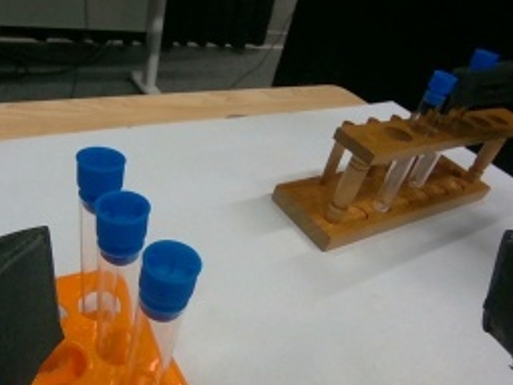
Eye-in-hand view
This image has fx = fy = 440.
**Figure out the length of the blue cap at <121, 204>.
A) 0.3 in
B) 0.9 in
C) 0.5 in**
B)

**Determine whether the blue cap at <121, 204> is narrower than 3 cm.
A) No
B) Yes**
B)

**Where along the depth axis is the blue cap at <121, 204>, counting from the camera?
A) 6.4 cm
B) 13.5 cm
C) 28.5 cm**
B)

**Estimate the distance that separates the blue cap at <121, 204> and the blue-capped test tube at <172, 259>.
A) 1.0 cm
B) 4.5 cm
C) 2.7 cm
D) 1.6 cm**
C)

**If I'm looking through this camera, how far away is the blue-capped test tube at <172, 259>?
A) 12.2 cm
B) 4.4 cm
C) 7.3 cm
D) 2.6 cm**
A)

